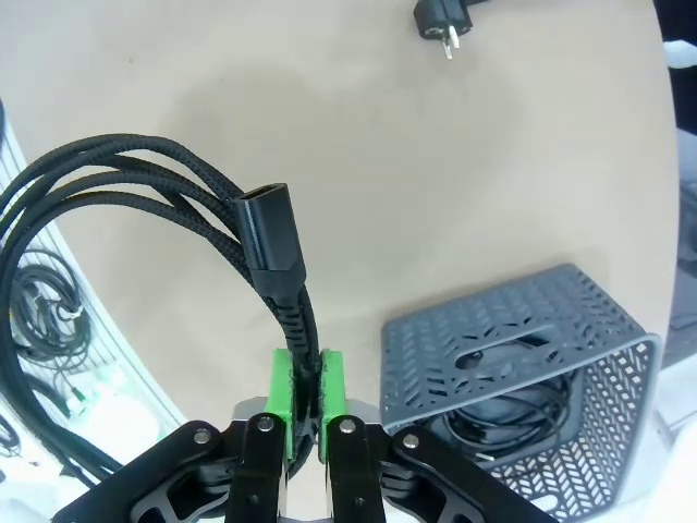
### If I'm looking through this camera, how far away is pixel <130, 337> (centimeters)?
I'd estimate 38.1cm.

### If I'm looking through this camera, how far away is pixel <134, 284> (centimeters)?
I'd estimate 34.9cm.

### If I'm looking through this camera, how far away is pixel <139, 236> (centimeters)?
I'd estimate 32.5cm.

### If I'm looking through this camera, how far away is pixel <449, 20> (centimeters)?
I'd estimate 21.3cm.

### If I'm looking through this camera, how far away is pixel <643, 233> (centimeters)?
I'd estimate 30.8cm.

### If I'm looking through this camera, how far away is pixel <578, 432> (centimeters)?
I'd estimate 43.4cm.

